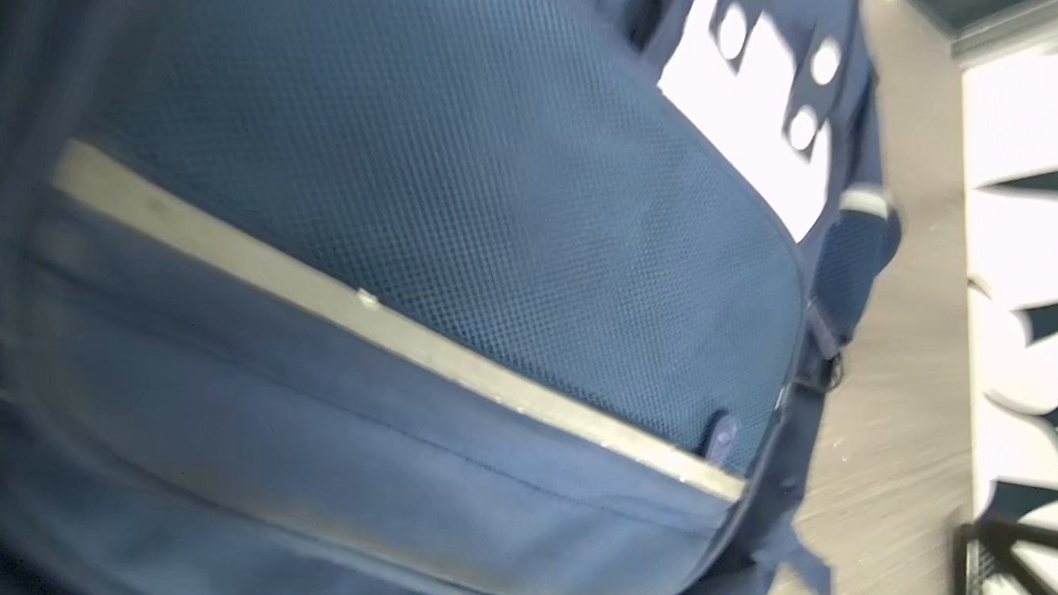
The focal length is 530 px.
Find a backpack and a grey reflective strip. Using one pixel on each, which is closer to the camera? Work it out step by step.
Backpack: pixel (429, 230), depth ~ 13.3 cm
Grey reflective strip: pixel (92, 178), depth ~ 10.0 cm
Comparison: 10.0 < 13.3
Closer to the camera: grey reflective strip
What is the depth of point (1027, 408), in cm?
59.8
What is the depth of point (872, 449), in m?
0.45
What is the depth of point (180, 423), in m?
0.11
